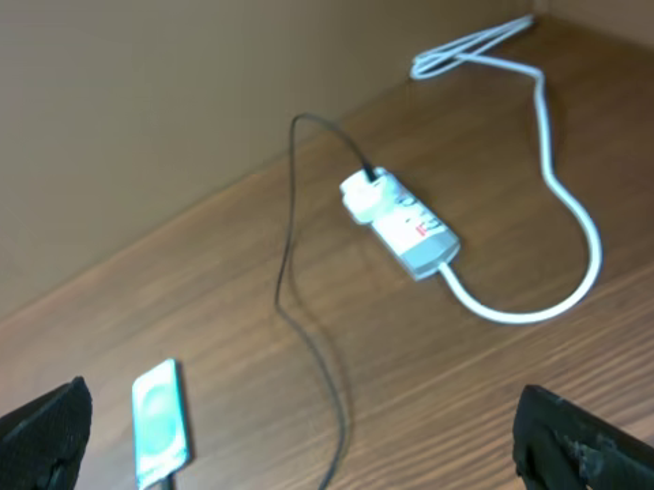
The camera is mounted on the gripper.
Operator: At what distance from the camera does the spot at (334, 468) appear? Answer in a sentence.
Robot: The spot at (334, 468) sits 42.2 cm from the camera.
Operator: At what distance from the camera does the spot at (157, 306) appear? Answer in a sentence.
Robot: The spot at (157, 306) sits 67.0 cm from the camera.
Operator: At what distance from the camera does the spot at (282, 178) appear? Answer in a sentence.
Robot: The spot at (282, 178) sits 75.6 cm from the camera.
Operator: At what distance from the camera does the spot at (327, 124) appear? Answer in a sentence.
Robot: The spot at (327, 124) sits 80.0 cm from the camera.
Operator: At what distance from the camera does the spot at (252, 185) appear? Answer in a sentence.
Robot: The spot at (252, 185) sits 77.7 cm from the camera.
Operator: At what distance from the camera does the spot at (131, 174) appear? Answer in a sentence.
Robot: The spot at (131, 174) sits 73.2 cm from the camera.
